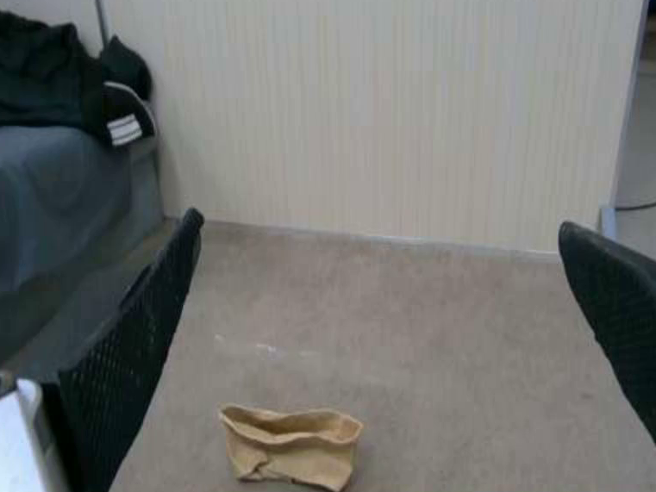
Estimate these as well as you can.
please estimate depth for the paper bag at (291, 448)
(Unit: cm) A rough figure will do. Depth: 60 centimeters.
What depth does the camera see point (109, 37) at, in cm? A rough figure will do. Close to 117 centimeters.
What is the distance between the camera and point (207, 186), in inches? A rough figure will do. Approximately 49 inches.
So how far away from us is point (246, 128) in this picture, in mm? Depth: 1153 millimeters.
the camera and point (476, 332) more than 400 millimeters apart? Yes.
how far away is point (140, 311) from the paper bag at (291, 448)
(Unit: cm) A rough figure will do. I get 55 centimeters.
